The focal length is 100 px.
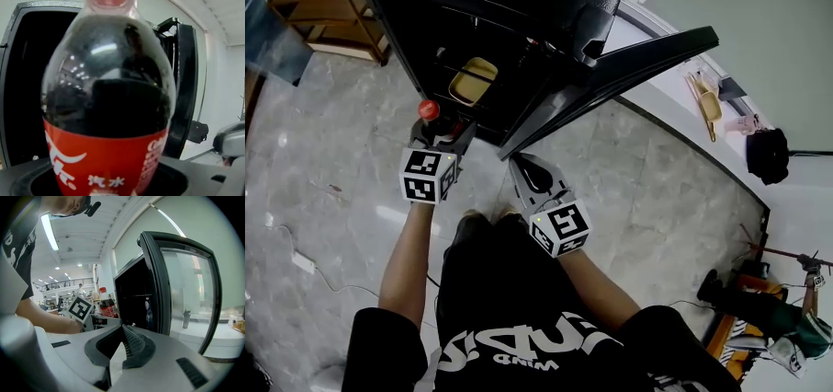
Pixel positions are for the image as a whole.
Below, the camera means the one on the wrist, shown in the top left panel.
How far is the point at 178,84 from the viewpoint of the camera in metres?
0.200

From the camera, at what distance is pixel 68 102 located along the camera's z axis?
0.050 metres

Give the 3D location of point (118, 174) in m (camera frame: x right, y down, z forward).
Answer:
(-0.001, 0.050, 0.054)

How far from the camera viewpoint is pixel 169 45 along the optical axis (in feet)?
0.709

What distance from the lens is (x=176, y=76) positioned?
20.1 centimetres

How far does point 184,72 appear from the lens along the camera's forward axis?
0.197m

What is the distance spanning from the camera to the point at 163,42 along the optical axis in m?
0.218

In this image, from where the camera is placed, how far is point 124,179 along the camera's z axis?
0.056m

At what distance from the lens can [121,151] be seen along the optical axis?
52mm

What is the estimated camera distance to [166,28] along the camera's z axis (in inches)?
8.58
